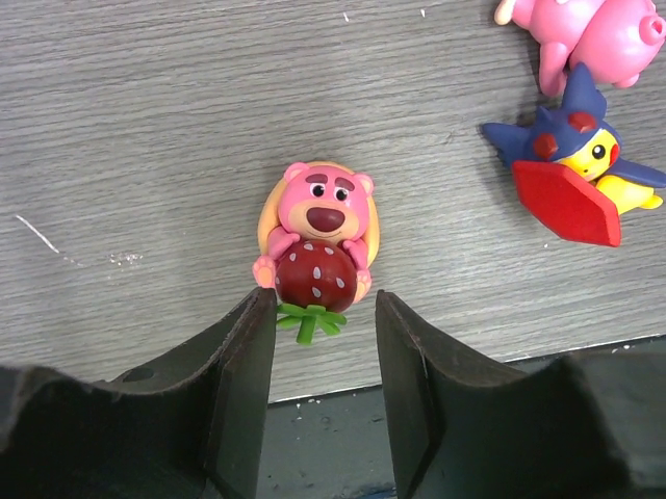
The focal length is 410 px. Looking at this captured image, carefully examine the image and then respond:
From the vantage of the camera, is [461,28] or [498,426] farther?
[461,28]

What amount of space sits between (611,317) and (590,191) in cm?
9.0

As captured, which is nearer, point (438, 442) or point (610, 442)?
point (610, 442)

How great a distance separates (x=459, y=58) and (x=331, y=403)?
17.6cm

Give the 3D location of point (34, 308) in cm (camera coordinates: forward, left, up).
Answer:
(18.8, 13.9, -2.6)

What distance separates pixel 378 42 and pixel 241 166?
8.3cm

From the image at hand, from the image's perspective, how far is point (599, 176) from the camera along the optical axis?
0.169 meters

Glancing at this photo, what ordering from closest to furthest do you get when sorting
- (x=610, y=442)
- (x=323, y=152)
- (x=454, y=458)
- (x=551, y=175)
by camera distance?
(x=610, y=442), (x=454, y=458), (x=551, y=175), (x=323, y=152)

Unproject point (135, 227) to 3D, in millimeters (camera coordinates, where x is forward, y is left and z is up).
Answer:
(186, 91, 11)

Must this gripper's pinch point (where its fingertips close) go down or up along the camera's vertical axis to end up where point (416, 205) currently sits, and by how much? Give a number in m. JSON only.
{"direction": "up", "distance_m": 0.040}

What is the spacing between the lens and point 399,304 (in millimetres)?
128

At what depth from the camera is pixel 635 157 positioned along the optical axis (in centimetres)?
19.8

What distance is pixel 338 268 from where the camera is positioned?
0.143 m

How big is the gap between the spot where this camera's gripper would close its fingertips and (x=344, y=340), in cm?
5.9

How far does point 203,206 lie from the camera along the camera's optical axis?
0.613ft

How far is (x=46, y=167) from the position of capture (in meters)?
0.179

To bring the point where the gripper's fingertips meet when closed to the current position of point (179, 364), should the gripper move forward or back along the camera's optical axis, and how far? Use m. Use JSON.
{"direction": "back", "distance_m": 0.068}

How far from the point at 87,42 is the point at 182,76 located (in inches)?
1.63

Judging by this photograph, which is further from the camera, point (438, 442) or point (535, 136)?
point (535, 136)

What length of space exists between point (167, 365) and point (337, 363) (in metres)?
0.131

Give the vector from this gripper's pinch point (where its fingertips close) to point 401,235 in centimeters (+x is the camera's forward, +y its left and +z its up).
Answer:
(4.6, -3.5, 2.6)

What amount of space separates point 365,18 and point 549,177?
10.5cm

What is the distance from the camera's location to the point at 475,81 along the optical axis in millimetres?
187

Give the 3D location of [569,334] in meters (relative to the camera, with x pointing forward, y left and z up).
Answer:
(0.210, -0.122, -0.043)

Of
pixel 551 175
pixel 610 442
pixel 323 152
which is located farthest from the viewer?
pixel 323 152

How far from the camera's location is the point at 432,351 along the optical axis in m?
0.088

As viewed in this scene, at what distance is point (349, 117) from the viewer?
186mm
